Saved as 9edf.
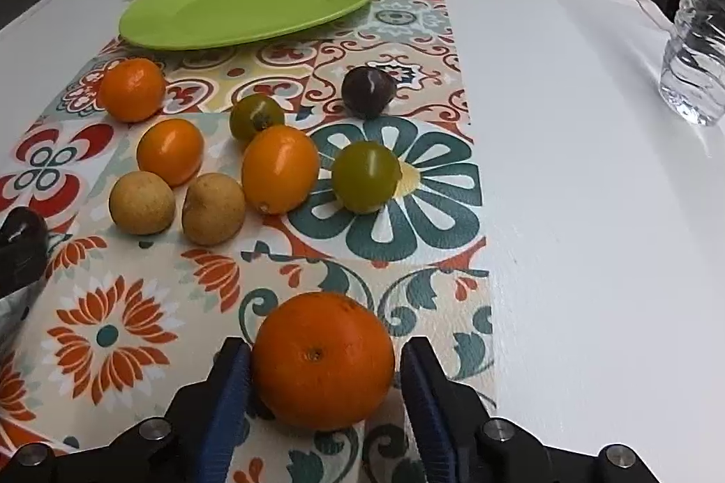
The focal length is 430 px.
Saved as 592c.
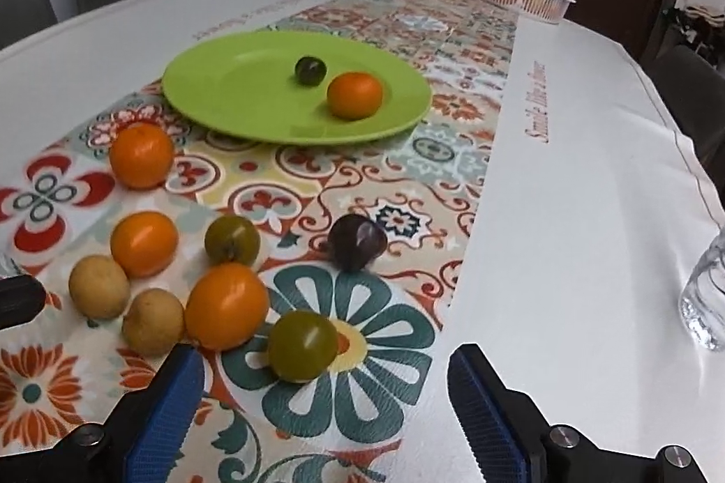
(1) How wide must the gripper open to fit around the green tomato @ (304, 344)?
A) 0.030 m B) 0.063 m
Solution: A)
